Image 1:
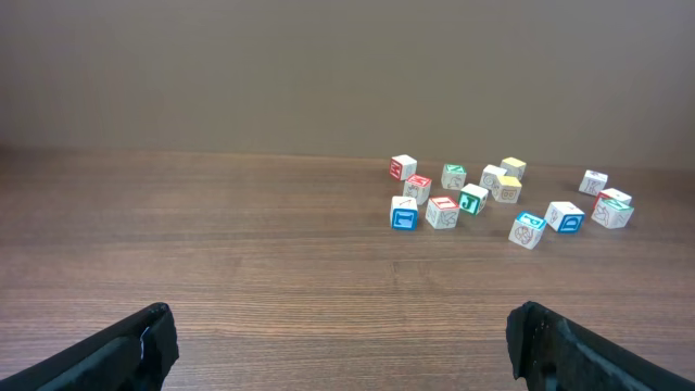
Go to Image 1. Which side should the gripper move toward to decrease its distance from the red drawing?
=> Right.
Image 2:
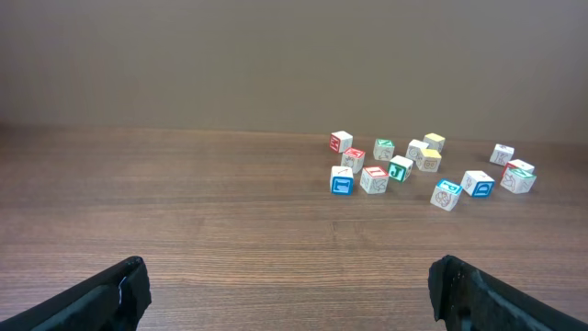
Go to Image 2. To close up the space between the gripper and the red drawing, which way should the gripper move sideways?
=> Right.
